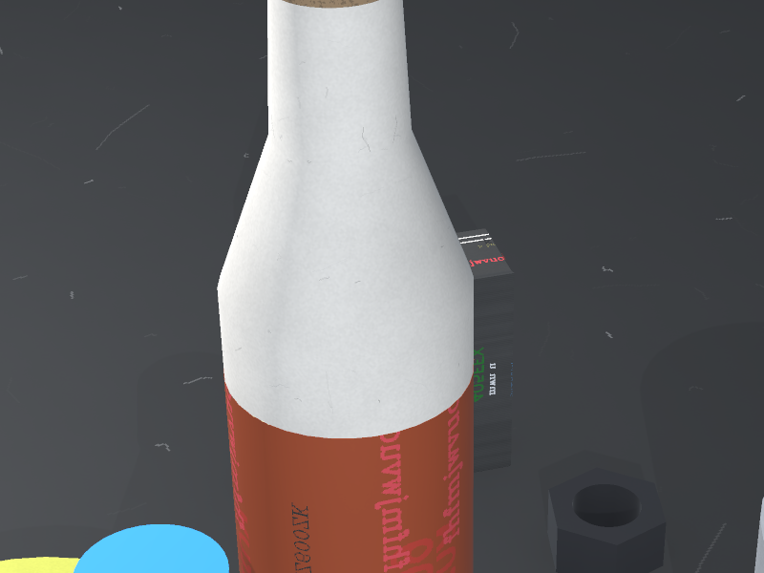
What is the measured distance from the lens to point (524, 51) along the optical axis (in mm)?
878

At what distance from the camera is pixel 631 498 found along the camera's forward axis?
0.575 meters

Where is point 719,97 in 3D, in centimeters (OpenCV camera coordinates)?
(14.7, -8.2, 83.3)

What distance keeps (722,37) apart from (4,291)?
14.33 inches

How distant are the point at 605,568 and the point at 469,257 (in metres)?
0.101

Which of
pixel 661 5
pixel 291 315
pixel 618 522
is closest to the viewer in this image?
pixel 291 315

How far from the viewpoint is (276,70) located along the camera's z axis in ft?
1.348

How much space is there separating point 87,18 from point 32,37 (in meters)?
0.031

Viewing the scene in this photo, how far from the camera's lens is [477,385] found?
0.593 m

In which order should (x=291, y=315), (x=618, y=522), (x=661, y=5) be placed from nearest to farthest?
(x=291, y=315) < (x=618, y=522) < (x=661, y=5)

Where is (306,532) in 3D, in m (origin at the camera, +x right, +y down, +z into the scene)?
(-0.018, 0.058, 0.452)

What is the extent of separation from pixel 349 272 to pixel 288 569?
0.275 feet

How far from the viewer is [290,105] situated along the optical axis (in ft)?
1.348

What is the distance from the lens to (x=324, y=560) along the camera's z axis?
1.492 feet

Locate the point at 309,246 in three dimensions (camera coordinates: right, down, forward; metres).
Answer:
(-0.016, -0.009, 0.419)

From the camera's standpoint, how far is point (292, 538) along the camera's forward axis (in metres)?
0.455

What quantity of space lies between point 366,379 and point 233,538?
174mm

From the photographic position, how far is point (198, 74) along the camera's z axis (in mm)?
865

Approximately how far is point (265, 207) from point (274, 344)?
1.20 inches

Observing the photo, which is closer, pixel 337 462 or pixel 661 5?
pixel 337 462

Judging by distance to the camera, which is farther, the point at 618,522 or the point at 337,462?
the point at 618,522

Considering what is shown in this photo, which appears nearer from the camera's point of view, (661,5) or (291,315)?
(291,315)

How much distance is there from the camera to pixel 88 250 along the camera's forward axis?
28.92 inches
